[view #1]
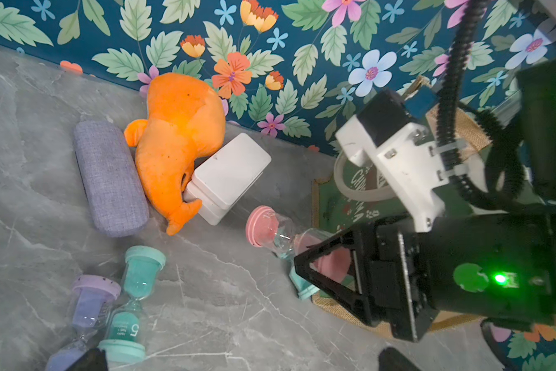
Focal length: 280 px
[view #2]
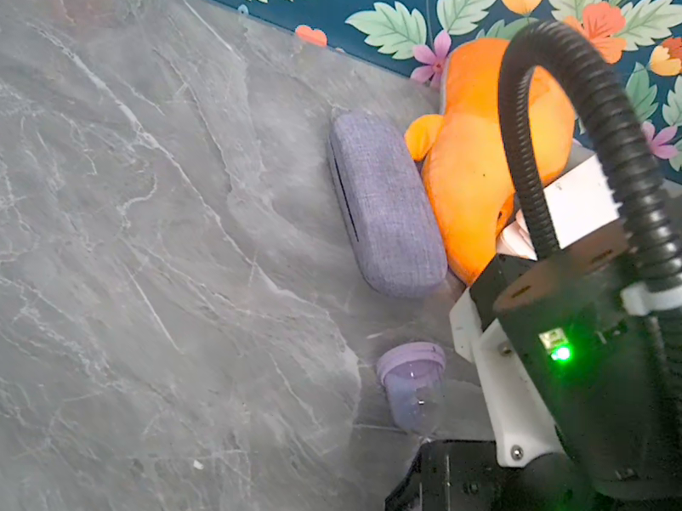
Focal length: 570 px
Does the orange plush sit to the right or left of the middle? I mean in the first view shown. left
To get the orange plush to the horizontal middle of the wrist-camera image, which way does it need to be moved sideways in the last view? left
